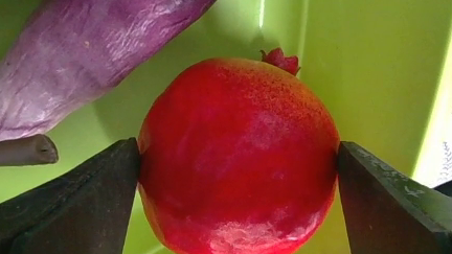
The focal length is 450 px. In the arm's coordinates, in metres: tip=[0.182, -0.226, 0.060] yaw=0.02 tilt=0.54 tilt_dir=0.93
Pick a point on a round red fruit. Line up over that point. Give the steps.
Round red fruit: at (231, 182)
Spot straight below the gripper: (236, 149)
Offset right in the picture: about -0.008 m
Offset up in the picture: about 0.003 m
Picture right, in the arm's axes = (cos(yaw), sin(yaw)) = (cos(0.02), sin(0.02)) = (1.000, 0.020)
Picture up, in the arm's axes = (-sin(yaw), cos(yaw)) = (-0.020, 1.000)
Move = offset right * picture right + offset up * picture up = -0.008 * (1.000, 0.020) + 0.003 * (-0.020, 1.000) = (-0.008, 0.003) m
Target = tip + move = (0.182, -0.226) + (-0.008, 0.003) = (0.174, -0.223) m
Length of the move = sqrt((-0.008)^2 + 0.003^2) = 0.009 m
Lined up already (within 0.02 m)? 0.009 < 0.02, so yes
